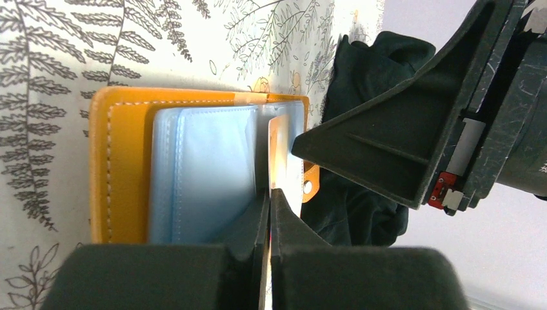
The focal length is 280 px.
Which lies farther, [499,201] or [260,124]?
[499,201]

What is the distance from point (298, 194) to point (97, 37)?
15.1 cm

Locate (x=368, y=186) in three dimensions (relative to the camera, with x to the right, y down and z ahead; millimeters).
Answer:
(51, 15, 151)

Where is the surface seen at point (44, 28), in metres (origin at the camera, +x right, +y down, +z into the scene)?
(-0.053, -0.030, 0.063)

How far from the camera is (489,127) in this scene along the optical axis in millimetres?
123

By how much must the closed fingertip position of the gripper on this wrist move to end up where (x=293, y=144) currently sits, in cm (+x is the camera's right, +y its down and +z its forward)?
(1.4, -2.7, 2.7)

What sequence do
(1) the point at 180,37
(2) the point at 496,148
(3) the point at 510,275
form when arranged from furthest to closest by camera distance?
(3) the point at 510,275
(2) the point at 496,148
(1) the point at 180,37

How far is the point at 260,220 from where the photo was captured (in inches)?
3.83

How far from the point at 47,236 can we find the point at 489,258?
708mm

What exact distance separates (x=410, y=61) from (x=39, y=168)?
0.289 m

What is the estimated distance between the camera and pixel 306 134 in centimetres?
16.9

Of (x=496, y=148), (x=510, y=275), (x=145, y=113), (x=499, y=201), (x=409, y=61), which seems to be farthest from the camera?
(x=510, y=275)

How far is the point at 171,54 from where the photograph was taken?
0.309ft

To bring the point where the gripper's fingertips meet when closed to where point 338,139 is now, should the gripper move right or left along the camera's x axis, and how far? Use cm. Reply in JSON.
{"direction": "right", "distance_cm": 3.9}

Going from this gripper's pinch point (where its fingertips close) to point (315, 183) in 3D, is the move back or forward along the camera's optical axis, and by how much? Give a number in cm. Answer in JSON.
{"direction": "forward", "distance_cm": 7.0}

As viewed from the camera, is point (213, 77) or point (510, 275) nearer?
point (213, 77)

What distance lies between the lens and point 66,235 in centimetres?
7.4

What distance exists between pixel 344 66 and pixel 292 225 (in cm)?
19.9

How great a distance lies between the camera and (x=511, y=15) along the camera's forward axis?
11.4 cm

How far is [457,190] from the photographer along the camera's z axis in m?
0.129

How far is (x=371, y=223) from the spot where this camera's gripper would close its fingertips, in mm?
159

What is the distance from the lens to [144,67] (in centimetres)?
8.6

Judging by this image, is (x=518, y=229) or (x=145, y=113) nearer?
(x=145, y=113)

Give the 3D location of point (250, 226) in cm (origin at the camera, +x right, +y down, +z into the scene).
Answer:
(-0.8, 2.3, 9.2)

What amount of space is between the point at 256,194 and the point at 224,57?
0.205 ft

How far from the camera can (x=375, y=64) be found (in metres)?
0.255

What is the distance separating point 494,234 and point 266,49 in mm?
604
